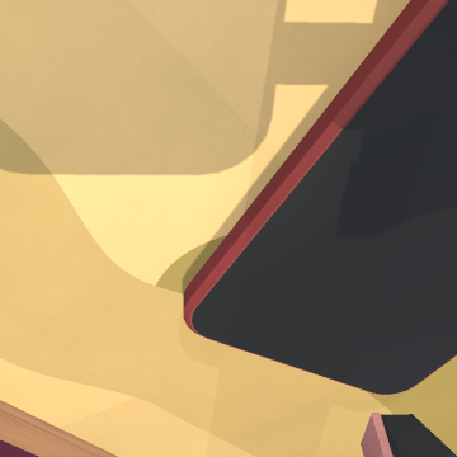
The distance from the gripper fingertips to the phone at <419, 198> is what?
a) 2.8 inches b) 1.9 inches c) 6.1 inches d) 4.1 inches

a

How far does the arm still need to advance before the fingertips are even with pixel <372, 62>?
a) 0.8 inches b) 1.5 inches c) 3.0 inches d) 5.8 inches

b

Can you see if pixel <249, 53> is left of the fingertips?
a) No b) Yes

a

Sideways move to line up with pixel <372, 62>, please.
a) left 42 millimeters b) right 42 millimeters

b

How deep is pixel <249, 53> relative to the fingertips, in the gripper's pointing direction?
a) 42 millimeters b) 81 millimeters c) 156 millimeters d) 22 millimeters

a

